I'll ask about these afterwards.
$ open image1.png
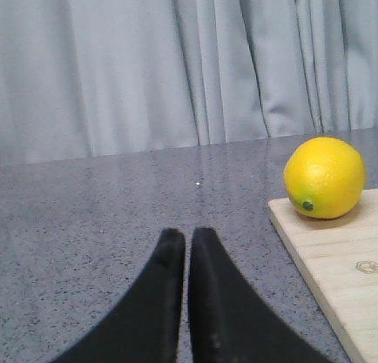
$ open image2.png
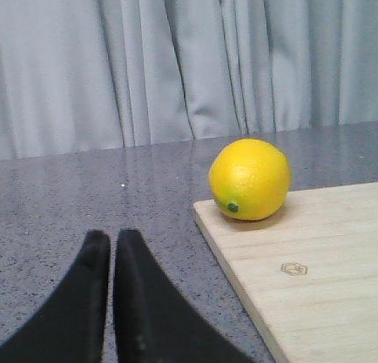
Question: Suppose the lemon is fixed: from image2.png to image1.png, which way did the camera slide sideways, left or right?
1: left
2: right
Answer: 1

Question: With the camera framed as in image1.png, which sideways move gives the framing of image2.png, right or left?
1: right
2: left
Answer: 1

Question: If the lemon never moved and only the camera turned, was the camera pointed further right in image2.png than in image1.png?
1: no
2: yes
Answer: 2

